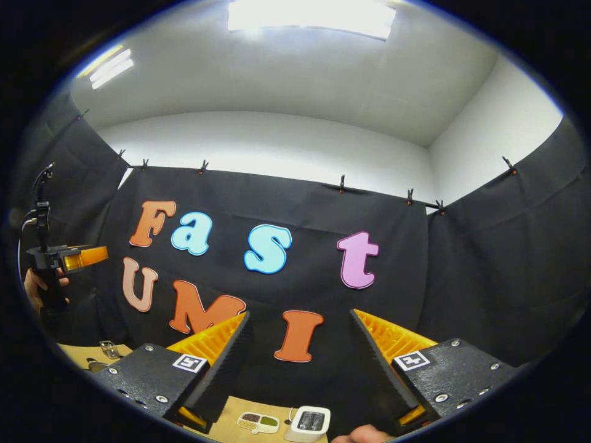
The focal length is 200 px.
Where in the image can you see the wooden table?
(225, 421)

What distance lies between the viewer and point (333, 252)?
33.69 inches

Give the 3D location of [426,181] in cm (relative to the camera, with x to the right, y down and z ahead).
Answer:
(145.5, -51.2, 180.5)

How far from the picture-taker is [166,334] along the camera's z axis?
65.3 cm

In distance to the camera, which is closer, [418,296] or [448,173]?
[418,296]

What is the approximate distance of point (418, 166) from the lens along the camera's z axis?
1879mm

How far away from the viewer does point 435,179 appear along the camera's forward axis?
68.04 inches

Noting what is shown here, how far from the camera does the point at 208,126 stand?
193.7 cm

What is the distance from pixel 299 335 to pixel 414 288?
58.6 centimetres

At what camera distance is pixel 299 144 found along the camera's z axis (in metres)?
1.88

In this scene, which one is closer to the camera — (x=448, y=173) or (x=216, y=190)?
(x=216, y=190)

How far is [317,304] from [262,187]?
0.72 m

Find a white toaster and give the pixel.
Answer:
(308,423)

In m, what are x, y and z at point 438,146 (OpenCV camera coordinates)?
(1.668, -1.025, 1.715)

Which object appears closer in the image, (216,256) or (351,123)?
(216,256)

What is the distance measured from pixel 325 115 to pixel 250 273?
2.20m

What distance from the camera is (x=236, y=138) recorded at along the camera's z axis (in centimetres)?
187.3

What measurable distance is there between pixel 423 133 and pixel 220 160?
7.694 ft

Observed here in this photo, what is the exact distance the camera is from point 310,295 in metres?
0.77
